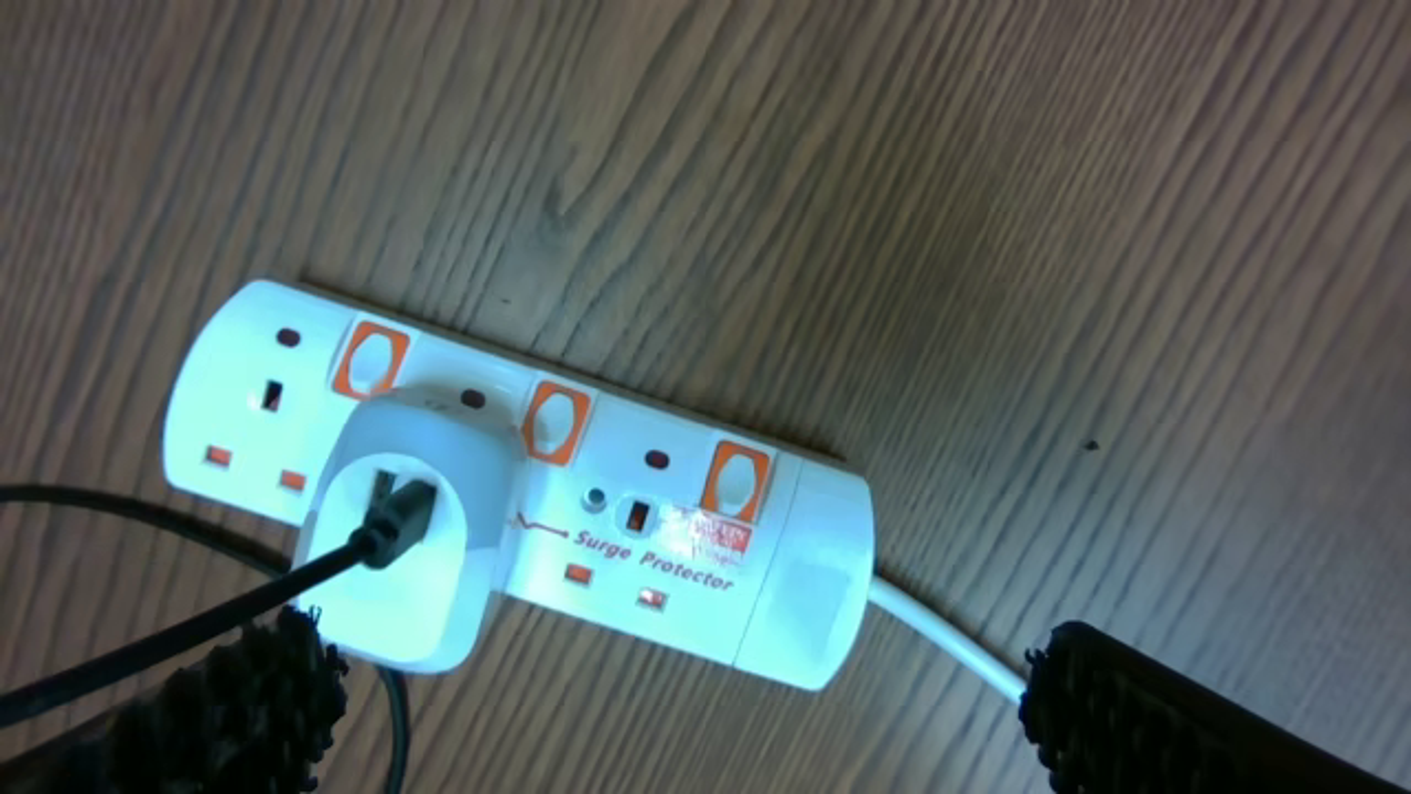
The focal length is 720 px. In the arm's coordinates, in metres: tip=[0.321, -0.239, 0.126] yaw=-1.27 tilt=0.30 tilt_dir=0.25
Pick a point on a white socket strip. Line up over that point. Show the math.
White socket strip: pixel (684, 532)
Going straight down, the gripper lands at: (694, 467)
Gap right in the image ~ -0.002 m
Gap up in the image ~ -0.018 m
Image right, in the arm's axes = (cos(yaw), sin(yaw)) = (cos(-1.27), sin(-1.27)) = (0.296, -0.955)
Image up, in the arm's axes = (-sin(yaw), cos(yaw)) = (0.955, 0.296)
Move = gap right * image right + gap up * image up = -0.002 * (0.296, -0.955) + (-0.018) * (0.955, 0.296) = (-0.018, -0.003) m
Target = tip + move = (0.321, -0.239) + (-0.018, -0.003) = (0.303, -0.242) m
Distance to move = sqrt((-0.018)**2 + (-0.003)**2) = 0.018 m
Lined up to begin with (within 0.02 m)? 0.018 < 0.02, so yes
